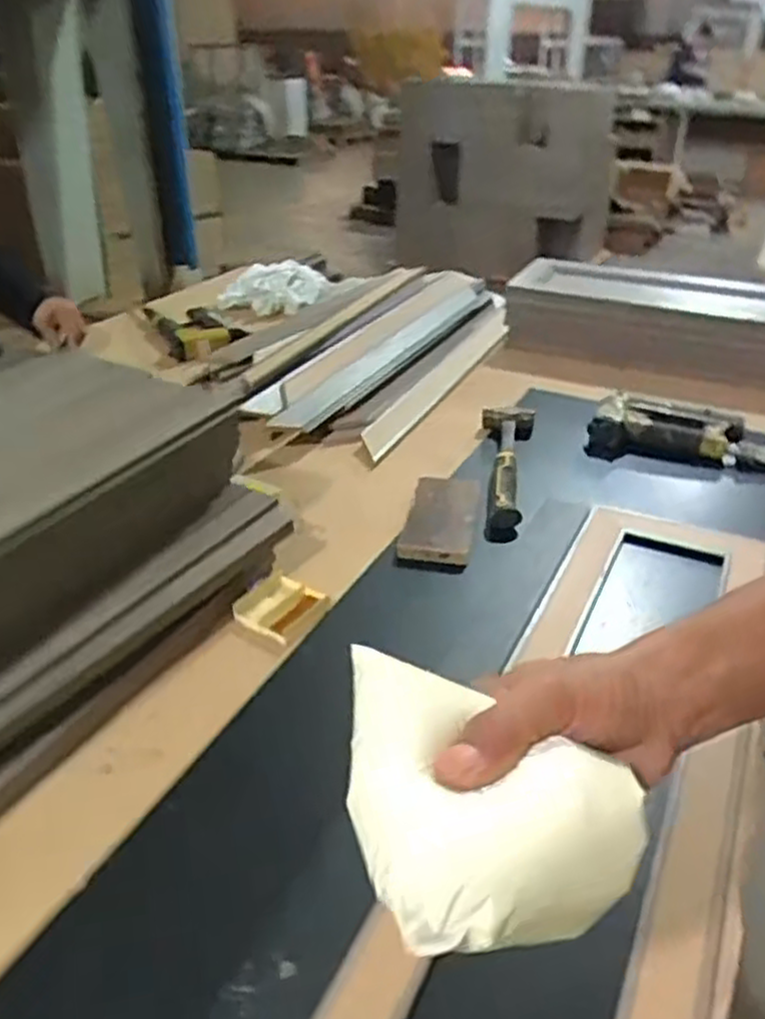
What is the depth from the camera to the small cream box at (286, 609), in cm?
74.1
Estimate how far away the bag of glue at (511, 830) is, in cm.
30.0
